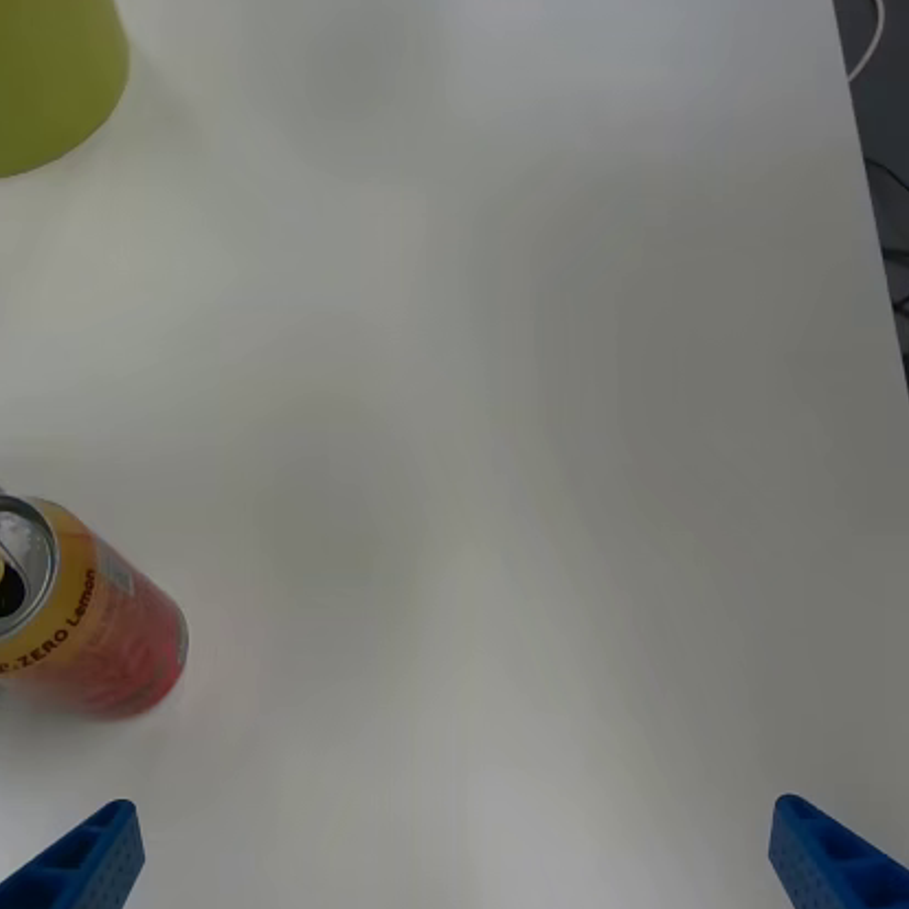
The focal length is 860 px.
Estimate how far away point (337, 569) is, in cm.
41.0
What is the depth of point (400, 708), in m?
0.389
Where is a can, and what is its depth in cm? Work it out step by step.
Pixel: (38, 600)
Endpoints: (27, 692), (82, 523)
Apparent size = √((82 - 27)² + (692 - 523)²) = 178 px
True size ≈ 6.3 cm
Distance = focal length × true size / apparent size = 860 × 6.3 / 178 = 30.4 cm
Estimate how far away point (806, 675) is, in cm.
39.6
